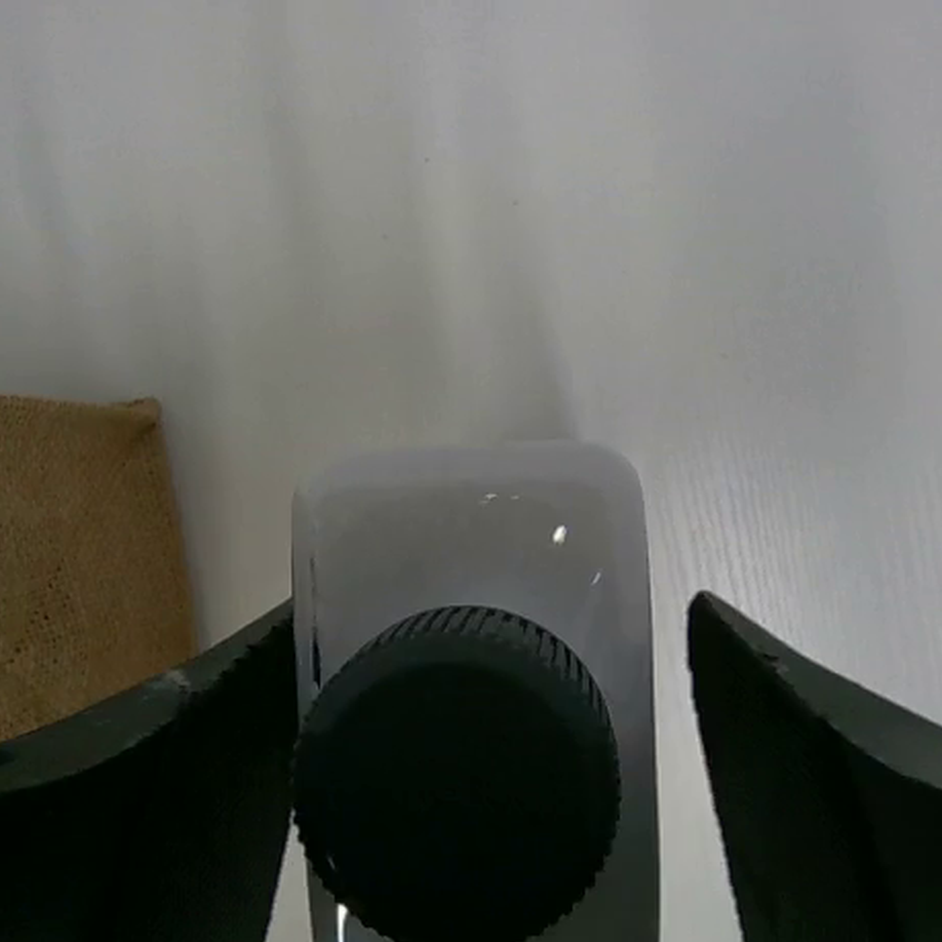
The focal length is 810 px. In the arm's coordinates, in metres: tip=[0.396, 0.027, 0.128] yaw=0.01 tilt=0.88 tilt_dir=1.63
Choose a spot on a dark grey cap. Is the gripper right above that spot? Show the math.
Dark grey cap: at (462, 780)
Spot straight below the gripper: (503, 608)
Offset right in the picture ≈ 0.002 m
Offset up in the picture ≈ -0.008 m
Picture right, in the arm's axes = (cos(yaw), sin(yaw)) = (cos(0.01), sin(0.01)) = (1.000, 0.010)
Picture up, in the arm's axes = (-sin(yaw), cos(yaw)) = (-0.010, 1.000)
Move = offset right × picture right + offset up × picture up = 0.002 × (1.000, 0.010) + (-0.008) × (-0.010, 1.000) = (0.002, -0.008) m
Goal = tip + move = (0.396, 0.027) + (0.002, -0.008) = (0.398, 0.019) m
Distance to move = √(0.002² + (-0.008)²) = 0.008 m
Lined up (within 0.02 m)? 0.008 < 0.02, so yes
